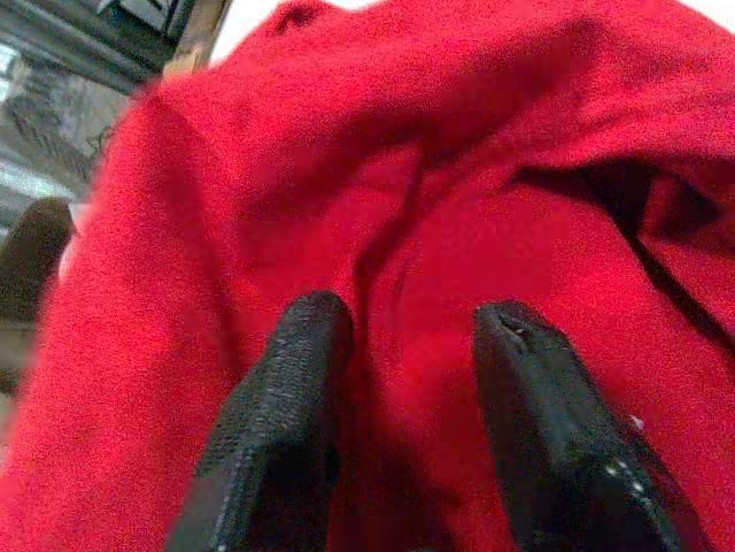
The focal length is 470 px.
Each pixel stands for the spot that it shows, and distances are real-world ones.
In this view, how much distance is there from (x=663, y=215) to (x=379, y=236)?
6.8cm

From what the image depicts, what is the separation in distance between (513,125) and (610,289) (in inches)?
1.79

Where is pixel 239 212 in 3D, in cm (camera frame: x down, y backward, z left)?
(-1.6, -11.2, 3.2)

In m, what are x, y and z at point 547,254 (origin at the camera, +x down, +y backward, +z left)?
(-0.006, -0.114, -0.044)

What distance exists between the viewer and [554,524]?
2.41 inches

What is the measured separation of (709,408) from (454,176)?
0.079m

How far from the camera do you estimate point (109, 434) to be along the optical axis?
0.261 feet

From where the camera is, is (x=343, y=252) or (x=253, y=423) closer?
(x=253, y=423)

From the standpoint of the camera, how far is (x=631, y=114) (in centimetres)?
9.8

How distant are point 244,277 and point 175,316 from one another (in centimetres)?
2.2

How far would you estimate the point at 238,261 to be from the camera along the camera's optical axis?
0.368 ft

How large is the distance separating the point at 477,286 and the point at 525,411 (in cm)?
5.5

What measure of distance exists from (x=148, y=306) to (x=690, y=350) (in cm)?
11.3

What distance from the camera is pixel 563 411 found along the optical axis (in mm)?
62

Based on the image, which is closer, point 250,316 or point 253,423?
point 253,423

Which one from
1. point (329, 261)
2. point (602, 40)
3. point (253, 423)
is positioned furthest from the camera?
point (329, 261)

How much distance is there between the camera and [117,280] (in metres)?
0.096

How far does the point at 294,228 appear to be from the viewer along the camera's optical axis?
0.122 m

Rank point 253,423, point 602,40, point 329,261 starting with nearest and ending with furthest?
point 253,423 < point 602,40 < point 329,261

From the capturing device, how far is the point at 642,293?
104 millimetres

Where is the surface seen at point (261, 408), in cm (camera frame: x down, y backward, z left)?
(1.8, -6.2, 1.5)

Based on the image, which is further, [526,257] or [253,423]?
[526,257]

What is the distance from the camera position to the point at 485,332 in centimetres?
8.2
